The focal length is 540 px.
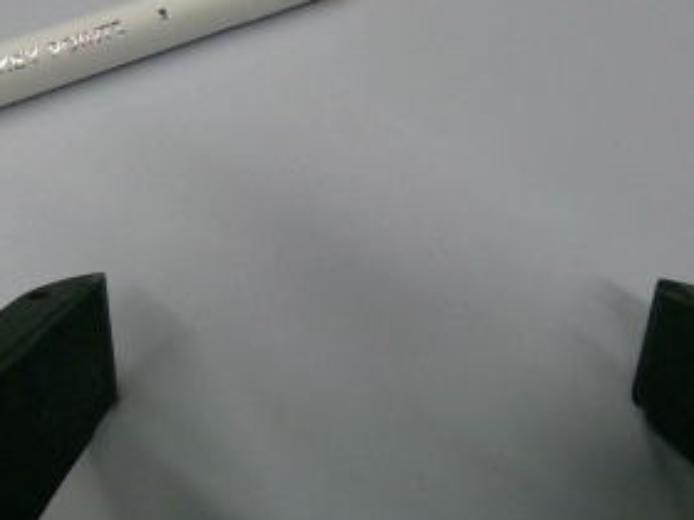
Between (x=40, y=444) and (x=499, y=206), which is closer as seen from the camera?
(x=40, y=444)

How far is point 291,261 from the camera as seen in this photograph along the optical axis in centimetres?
10.6

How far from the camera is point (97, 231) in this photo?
4.20 inches

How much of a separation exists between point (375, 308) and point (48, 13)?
0.11 m

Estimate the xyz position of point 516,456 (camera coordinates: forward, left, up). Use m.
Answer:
(0.093, -0.029, -0.033)

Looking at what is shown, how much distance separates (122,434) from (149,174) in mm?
54

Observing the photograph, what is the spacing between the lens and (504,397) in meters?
0.10

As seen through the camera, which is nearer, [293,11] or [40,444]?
[40,444]

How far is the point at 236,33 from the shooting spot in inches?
5.20

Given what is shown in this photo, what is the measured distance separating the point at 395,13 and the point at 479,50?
0.078ft

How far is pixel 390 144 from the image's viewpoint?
0.12m

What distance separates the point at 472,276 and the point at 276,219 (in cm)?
4.1

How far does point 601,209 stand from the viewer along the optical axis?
11.5cm

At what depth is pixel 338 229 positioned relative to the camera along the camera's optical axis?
0.11 metres

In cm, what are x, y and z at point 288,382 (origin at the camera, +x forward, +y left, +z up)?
(9.6, 1.0, -2.2)

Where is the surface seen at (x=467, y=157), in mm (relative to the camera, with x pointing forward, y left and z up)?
(119, -26, 23)

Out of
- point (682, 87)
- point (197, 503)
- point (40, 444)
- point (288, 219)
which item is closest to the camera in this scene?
point (40, 444)

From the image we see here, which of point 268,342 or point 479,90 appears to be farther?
point 479,90

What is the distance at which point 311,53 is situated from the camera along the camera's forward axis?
0.13 meters

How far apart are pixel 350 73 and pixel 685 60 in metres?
0.08

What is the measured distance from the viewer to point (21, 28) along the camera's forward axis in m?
0.13

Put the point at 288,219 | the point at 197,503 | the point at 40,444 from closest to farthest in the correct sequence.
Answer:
the point at 40,444, the point at 197,503, the point at 288,219

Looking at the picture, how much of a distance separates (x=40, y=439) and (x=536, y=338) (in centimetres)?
8.2
